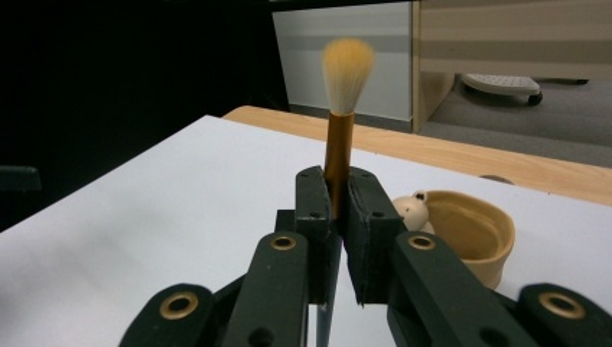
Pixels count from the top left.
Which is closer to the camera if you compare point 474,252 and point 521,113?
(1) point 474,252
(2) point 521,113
(1)
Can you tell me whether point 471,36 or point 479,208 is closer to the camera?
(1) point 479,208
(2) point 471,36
(1)
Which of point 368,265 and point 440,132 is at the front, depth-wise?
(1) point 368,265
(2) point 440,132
(1)
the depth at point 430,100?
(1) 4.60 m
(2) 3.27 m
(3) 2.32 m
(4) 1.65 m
(4)
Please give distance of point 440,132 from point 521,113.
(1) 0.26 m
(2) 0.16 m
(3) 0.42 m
(3)
